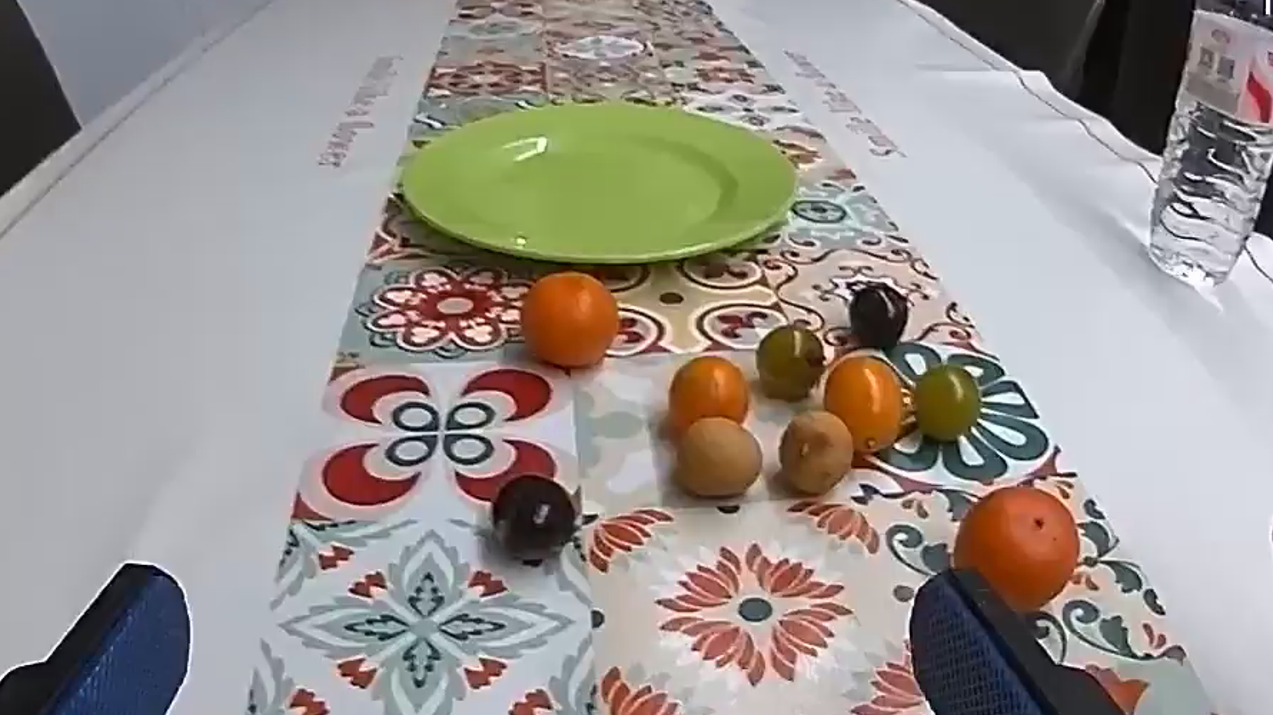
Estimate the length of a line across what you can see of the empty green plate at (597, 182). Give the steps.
Actual size ≈ 22.0 cm
Opposite edges: (398, 191), (797, 177)
Apparent size = sqrt((797 - 398)^2 + (191 - 177)^2) = 399 px
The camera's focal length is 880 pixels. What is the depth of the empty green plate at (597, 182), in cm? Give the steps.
Depth = focal length * actual size / apparent size = 880 * 22.0 / 399 = 48.5 cm
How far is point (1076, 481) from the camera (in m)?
0.289
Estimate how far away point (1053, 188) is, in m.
0.525
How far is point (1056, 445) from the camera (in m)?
0.308
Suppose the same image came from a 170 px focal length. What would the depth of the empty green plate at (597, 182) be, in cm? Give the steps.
Depth = focal length * actual size / apparent size = 170 * 22.0 / 399 = 9.4 cm
